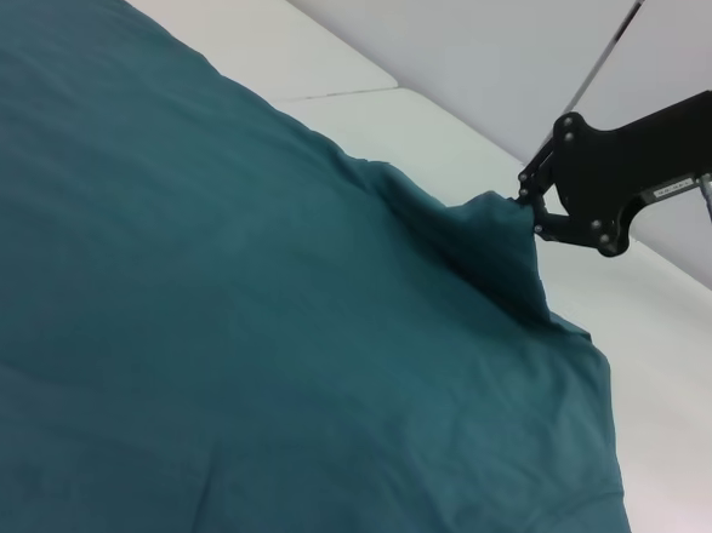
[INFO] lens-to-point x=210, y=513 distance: 28 centimeters.
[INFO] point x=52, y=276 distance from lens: 35 centimeters.
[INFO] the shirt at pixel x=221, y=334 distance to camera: 37 centimeters.
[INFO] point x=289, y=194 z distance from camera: 52 centimeters.
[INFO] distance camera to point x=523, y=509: 36 centimeters.
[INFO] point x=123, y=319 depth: 34 centimeters.
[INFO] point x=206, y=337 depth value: 36 centimeters.
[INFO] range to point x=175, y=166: 48 centimeters.
